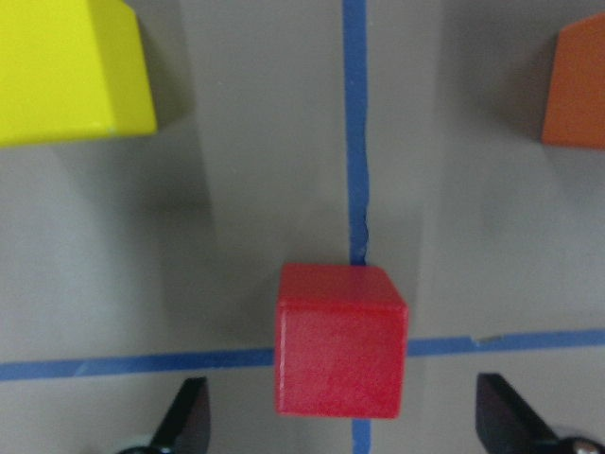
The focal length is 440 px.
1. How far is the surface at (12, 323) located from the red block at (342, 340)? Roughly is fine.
Just about 16 centimetres.
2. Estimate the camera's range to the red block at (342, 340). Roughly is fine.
It's roughly 16 centimetres from the lens.
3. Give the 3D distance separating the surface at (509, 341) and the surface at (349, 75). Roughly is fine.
Close to 15 centimetres.
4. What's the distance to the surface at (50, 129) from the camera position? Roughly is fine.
Depth: 14 centimetres.
